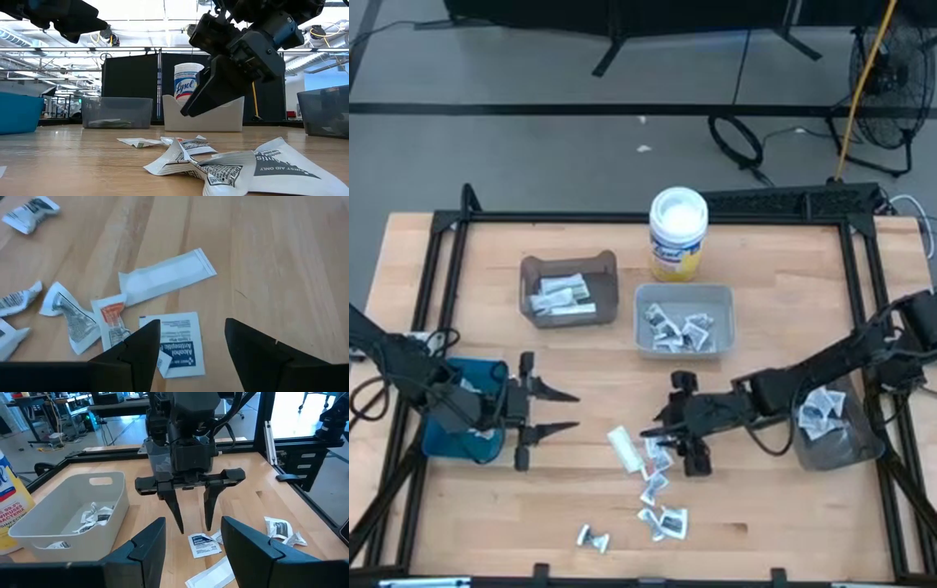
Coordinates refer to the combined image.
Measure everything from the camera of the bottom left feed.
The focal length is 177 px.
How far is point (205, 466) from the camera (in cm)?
25.1
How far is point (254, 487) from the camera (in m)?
0.45
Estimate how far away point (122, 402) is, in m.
1.05
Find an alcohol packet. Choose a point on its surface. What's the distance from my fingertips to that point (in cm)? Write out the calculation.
Where the fingertips would meet: at (192, 522), depth ≈ 11.0 cm
Alcohol packet: at (204, 544), depth ≈ 31.1 cm
Forward = object depth − fingertip depth = 31.1 − 11.0 = 20.1 cm
Right of the fingertips ≈ 4.1 cm
Down from the fingertips ≈ 7.4 cm
Straight-line distance = √(forward² + right² + down²) = √(20.1² + 4.1² + 7.4²) = 21.8 cm
